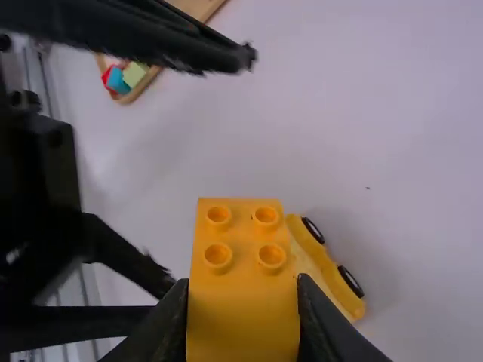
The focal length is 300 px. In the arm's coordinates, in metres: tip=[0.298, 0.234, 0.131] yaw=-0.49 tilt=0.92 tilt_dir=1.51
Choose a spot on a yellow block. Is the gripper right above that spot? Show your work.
Yellow block: pixel (240, 302)
Where the gripper would land: (244, 292)
Error right in the picture ≈ 0.005 m
Error up in the picture ≈ -0.003 m
Picture right, in the arm's axes = (cos(yaw), sin(yaw)) = (cos(-0.49), sin(-0.49)) = (0.882, -0.471)
Picture up, in the arm's axes = (-sin(yaw), cos(yaw)) = (0.471, 0.882)
Move = error right × picture right + error up × picture up = 0.005 × (0.882, -0.471) + (-0.003) × (0.471, 0.882) = (0.003, -0.005) m
Target = tip + move = (0.298, 0.234) + (0.003, -0.005) = (0.301, 0.229) m
Length of the move = √(0.003² + (-0.005)²) = 0.006 m
Lined up (within 0.02 m)? 0.006 < 0.02, so yes
